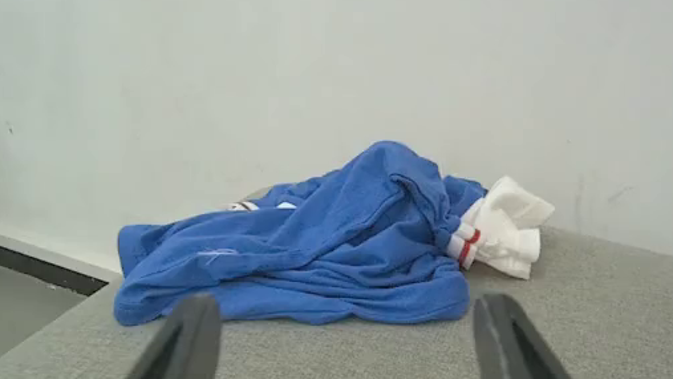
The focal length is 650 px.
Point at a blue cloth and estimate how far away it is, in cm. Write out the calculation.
Pixel: (329, 259)
Edges: (119, 236), (456, 231)
Size in pixels = √((456 − 119)² + (236 − 231)²) = 337 px
True size ≈ 23.2 cm
Distance = focal length × true size / size in pixels = 650 × 23.2 / 337 = 44.7 cm
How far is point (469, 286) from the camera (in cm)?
43.9
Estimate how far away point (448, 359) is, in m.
0.369
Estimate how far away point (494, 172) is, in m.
0.725
